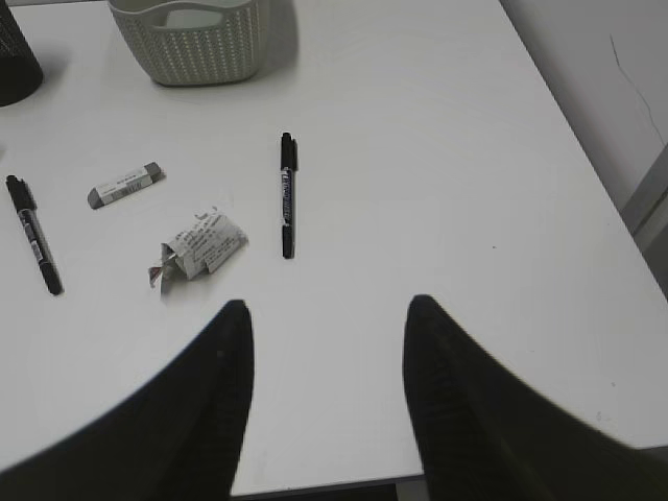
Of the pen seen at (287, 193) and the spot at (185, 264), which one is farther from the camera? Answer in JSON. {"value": "pen seen at (287, 193)"}
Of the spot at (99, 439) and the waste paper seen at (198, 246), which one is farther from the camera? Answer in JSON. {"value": "waste paper seen at (198, 246)"}
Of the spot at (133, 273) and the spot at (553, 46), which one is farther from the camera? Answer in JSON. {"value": "spot at (553, 46)"}
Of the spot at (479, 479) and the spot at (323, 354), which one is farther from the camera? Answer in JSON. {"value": "spot at (323, 354)"}
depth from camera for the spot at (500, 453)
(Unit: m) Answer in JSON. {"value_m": 0.064}
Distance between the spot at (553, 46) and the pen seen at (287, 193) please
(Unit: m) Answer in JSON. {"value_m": 0.351}
